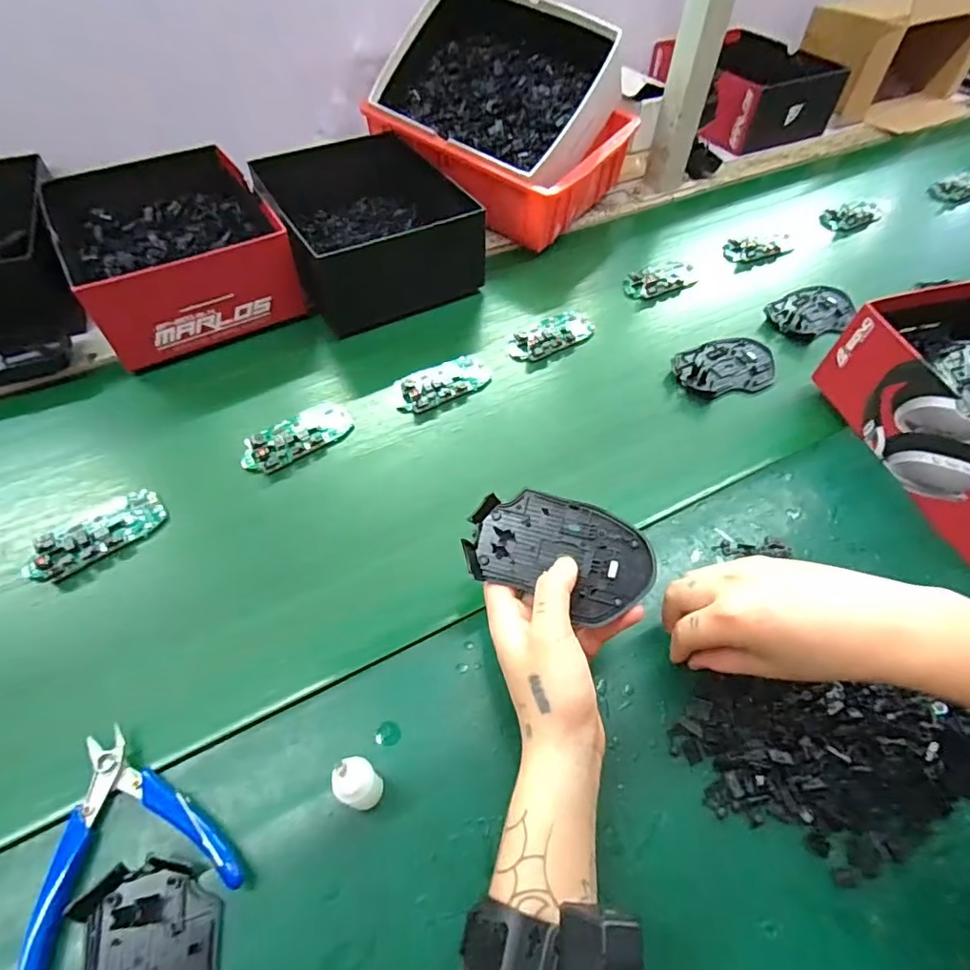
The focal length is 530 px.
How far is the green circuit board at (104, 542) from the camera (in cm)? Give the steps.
Edges: (22, 574), (163, 503)
Physical size: about 12.3 cm
Apparent size = sqrt((163 - 22)^2 + (574 - 503)^2) = 158 px
Depth = focal length * physical size / apparent size = 530 * 12.3 / 158 = 41.3 cm
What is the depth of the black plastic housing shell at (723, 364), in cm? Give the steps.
Edges: (672, 375), (774, 361)
Physical size: about 10.5 cm
Apparent size = sqrt((774 - 672)^2 + (375 - 361)^2) = 103 px
Depth = focal length * physical size / apparent size = 530 * 10.5 / 103 = 54.0 cm
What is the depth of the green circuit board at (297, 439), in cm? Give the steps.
Edges: (241, 465), (349, 413)
Physical size: about 10.8 cm
Apparent size = sqrt((349 - 241)^2 + (465 - 413)^2) = 120 px
Depth = focal length * physical size / apparent size = 530 * 10.8 / 120 = 47.7 cm
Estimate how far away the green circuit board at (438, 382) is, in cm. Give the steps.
Edges: (398, 407), (490, 371)
Physical size: about 9.7 cm
Apparent size = sqrt((490 - 398)^2 + (407 - 371)^2) = 99 px
Depth = focal length * physical size / apparent size = 530 * 9.7 / 99 = 51.9 cm
